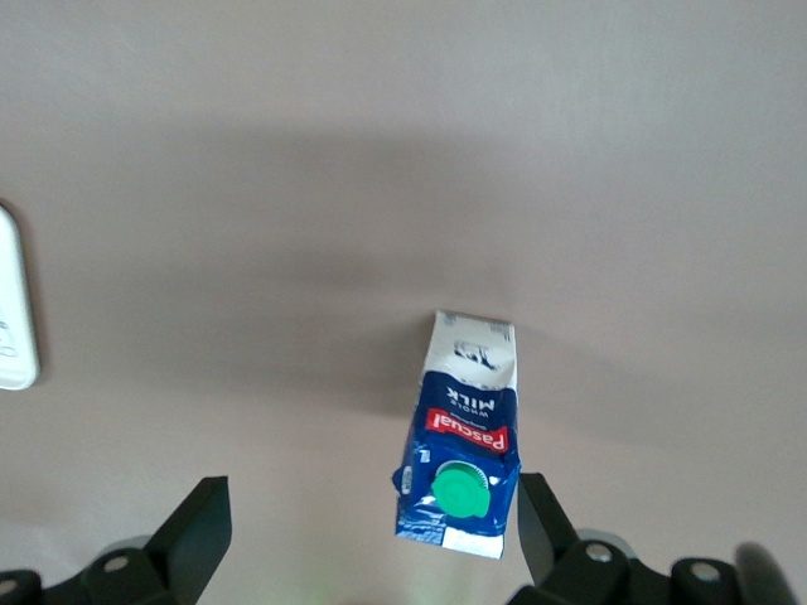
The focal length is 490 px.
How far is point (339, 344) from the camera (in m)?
0.49
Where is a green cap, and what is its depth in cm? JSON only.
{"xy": [460, 484], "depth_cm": 28.8}
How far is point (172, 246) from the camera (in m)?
0.47
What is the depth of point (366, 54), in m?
0.39
